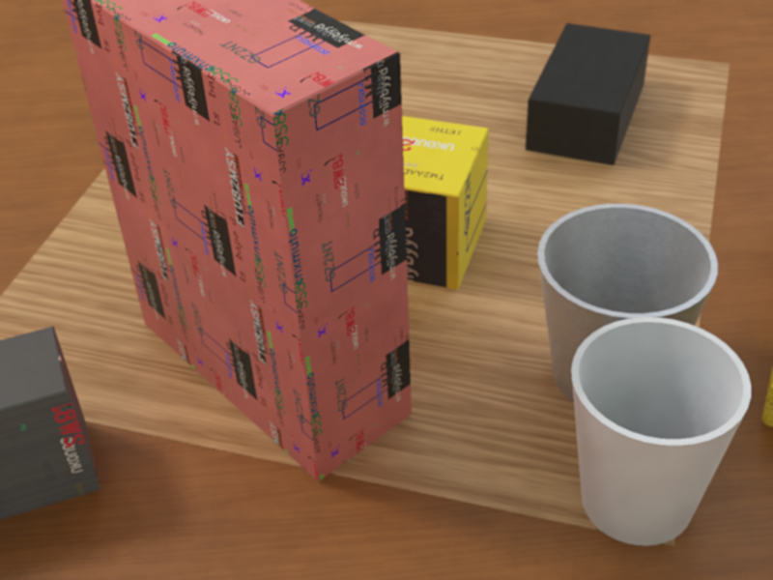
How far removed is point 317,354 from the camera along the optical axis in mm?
477

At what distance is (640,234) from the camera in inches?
21.90

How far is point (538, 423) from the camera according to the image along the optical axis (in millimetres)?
552

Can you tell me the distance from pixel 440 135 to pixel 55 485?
11.15 inches

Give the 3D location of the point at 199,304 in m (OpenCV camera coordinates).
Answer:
(-0.092, 0.007, 0.535)

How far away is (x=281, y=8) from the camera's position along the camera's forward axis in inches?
17.65

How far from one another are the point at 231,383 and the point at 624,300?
21.2 centimetres

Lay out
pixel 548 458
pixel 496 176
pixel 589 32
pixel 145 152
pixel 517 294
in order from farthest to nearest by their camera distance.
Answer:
1. pixel 589 32
2. pixel 496 176
3. pixel 517 294
4. pixel 548 458
5. pixel 145 152

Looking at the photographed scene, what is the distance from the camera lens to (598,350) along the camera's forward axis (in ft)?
1.585

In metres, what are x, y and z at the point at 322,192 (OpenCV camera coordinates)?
(-0.025, -0.038, 0.427)

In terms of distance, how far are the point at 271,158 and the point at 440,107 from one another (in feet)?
1.265

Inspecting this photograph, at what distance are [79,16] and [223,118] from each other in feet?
0.351

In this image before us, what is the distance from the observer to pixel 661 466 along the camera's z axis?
0.444 meters

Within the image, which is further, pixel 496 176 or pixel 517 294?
pixel 496 176

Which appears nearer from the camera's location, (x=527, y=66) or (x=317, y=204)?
(x=317, y=204)

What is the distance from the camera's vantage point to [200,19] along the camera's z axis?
0.443 meters

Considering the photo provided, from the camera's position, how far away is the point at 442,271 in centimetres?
62.2
